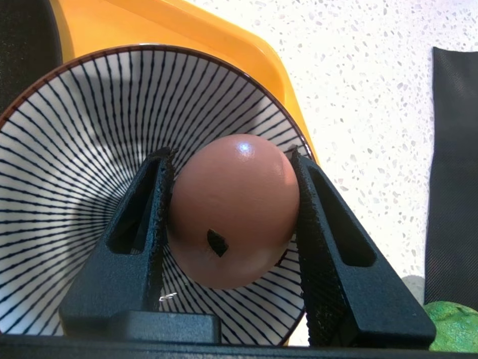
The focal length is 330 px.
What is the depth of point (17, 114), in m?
0.098
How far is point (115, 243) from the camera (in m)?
0.083
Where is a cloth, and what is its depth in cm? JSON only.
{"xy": [476, 172], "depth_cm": 23.6}
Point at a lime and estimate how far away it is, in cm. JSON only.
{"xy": [464, 328], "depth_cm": 16.2}
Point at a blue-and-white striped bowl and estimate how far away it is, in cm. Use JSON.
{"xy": [66, 172], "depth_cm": 12.4}
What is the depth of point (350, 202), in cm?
20.2
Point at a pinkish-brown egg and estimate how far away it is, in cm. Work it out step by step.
Position in the image: (233, 212)
Edges: (170, 201), (295, 223)
Apparent span = √((295 − 170)² + (223 − 201)²) = 127 px
True span ≈ 3.9 cm
Distance from the camera = focal length × true span / apparent span = 330 × 3.9 / 127 = 10.1 cm
